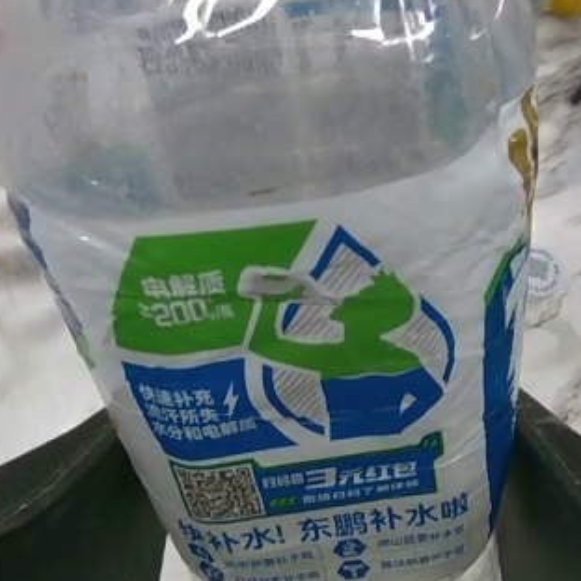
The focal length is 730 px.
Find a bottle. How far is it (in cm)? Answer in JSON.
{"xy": [250, 58], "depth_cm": 7.0}
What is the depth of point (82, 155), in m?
0.071
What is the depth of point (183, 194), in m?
0.070
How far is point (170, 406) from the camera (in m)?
0.086
